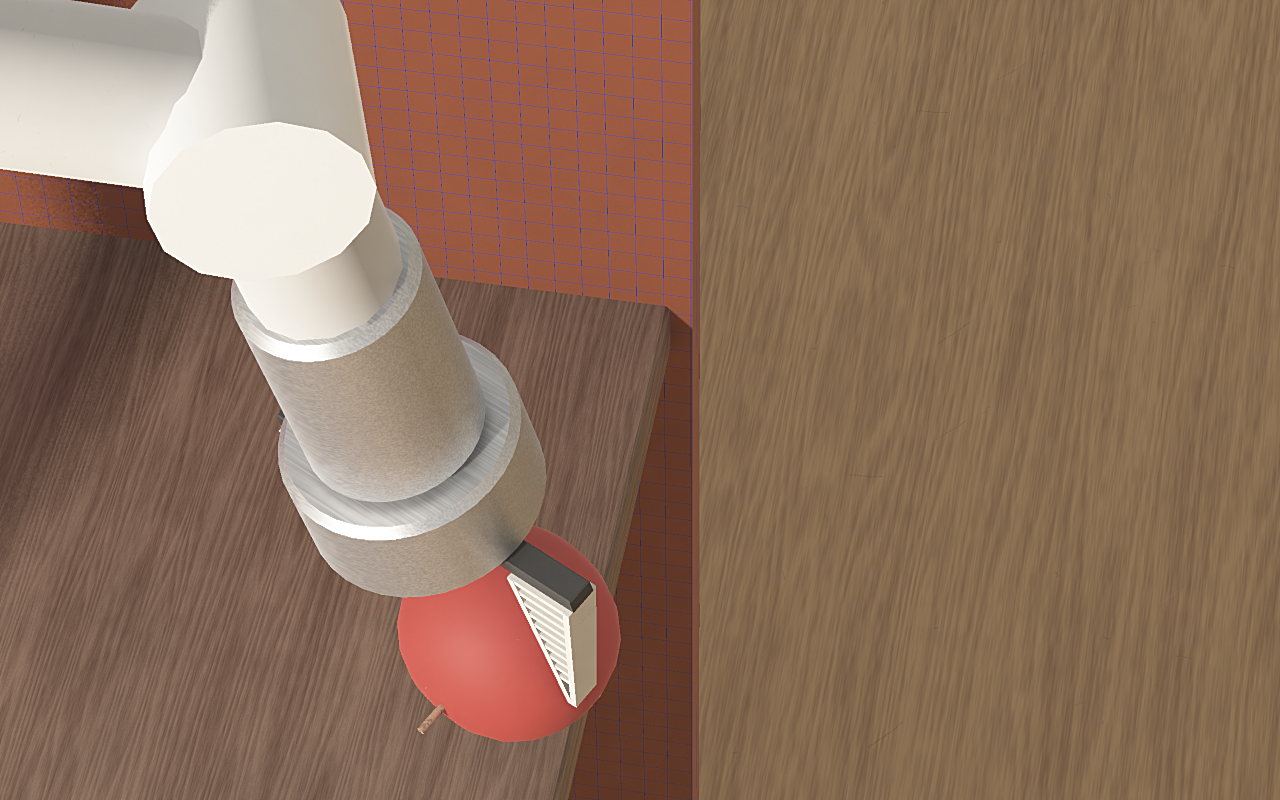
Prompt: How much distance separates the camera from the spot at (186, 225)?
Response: 3.3 ft, roughly.

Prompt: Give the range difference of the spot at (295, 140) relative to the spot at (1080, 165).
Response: About -5.9 ft.

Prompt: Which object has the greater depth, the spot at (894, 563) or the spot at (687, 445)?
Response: The spot at (894, 563) is further.

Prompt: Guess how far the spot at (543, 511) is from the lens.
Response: Roughly 5.7 ft from the viewpoint.

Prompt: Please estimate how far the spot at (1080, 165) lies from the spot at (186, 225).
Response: It's about 6.1 ft.

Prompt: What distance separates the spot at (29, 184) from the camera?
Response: The depth is 6.0 ft.

